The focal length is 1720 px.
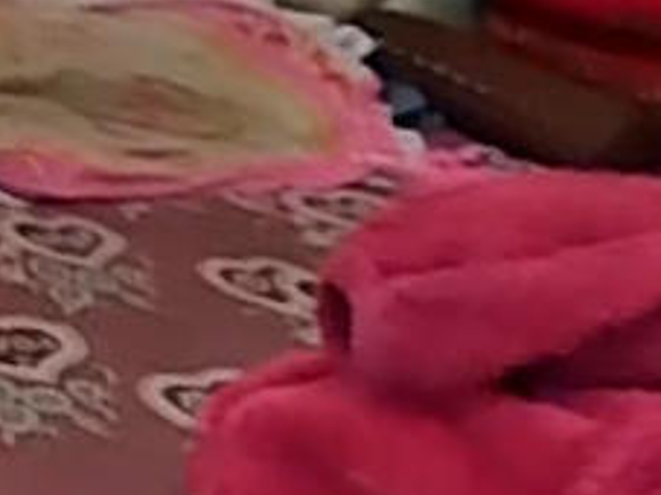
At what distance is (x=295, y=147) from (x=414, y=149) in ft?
0.513

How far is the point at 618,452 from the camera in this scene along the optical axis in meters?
0.837

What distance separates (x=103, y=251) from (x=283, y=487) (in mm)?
582

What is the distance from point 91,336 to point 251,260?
0.235 meters

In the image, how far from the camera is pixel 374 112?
1.849m

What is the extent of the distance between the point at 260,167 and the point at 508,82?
46.4 centimetres

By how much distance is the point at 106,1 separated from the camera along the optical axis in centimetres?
176.3

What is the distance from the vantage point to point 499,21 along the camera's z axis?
2068mm

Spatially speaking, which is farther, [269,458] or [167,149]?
[167,149]

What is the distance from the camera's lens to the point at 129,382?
1222 mm

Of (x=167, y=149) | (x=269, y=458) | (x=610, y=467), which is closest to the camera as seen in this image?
(x=610, y=467)

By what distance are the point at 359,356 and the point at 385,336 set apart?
0.081 ft

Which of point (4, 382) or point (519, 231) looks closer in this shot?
point (519, 231)

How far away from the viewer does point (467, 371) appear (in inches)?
34.35

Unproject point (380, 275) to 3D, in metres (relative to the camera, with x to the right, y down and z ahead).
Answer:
(0.026, 0.015, 0.920)

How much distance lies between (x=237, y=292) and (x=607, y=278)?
0.607 m

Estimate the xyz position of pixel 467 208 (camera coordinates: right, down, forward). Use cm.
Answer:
(7.1, -2.0, 92.2)

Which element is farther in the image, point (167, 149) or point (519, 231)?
point (167, 149)

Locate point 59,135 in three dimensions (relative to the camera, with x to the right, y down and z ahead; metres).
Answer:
(-0.251, -0.105, 1.588)

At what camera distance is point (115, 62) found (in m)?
1.695

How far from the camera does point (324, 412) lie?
92.7 cm

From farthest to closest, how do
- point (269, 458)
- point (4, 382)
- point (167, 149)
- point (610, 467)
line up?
1. point (167, 149)
2. point (4, 382)
3. point (269, 458)
4. point (610, 467)

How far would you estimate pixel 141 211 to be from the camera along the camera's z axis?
157.0 centimetres
